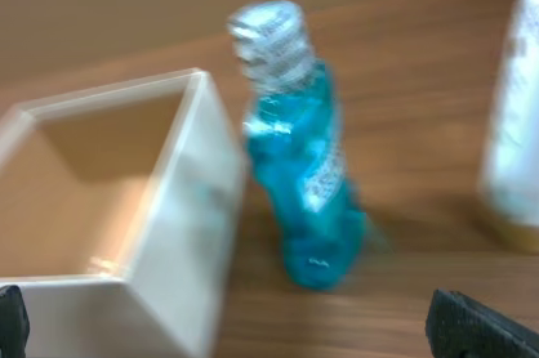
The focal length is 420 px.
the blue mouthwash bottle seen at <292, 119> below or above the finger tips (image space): above
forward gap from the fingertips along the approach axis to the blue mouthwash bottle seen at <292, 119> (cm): 12.1
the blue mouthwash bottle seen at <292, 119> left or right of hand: right
